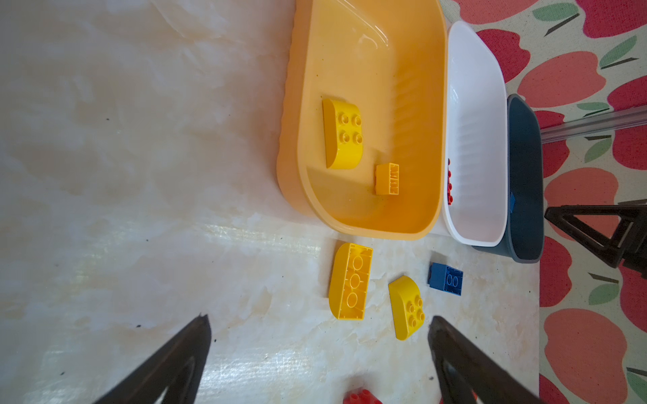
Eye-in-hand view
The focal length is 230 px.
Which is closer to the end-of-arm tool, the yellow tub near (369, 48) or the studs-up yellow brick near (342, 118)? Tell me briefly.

The studs-up yellow brick is the nearer one.

